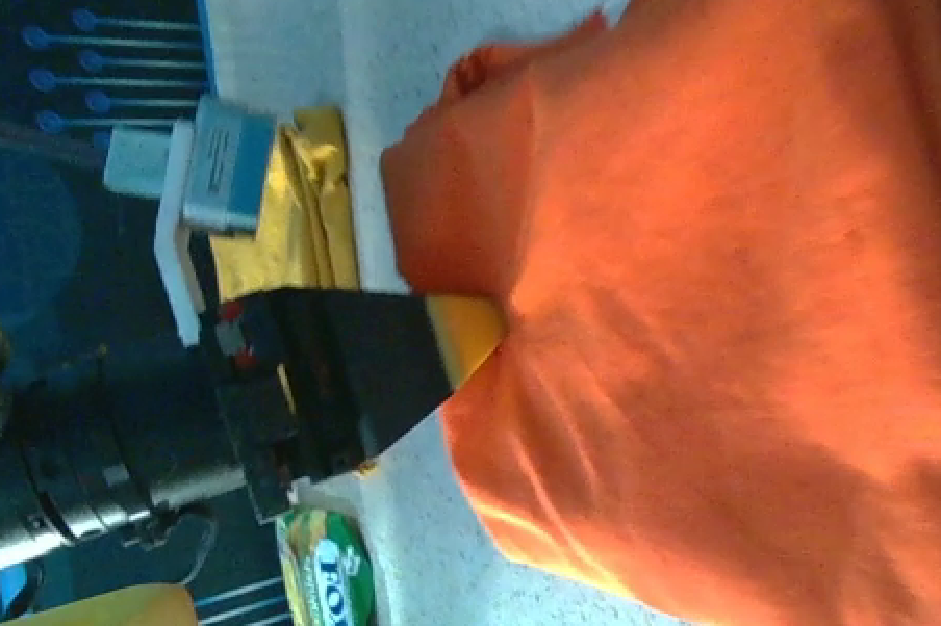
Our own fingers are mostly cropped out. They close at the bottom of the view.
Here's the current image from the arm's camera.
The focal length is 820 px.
[INFO] the yellow t-shirt at x=317, y=213 side-to-side offset from the gripper axis: Left 16 cm.
[INFO] the orange t-shirt at x=785, y=294 side-to-side offset from the gripper axis: Right 5 cm.
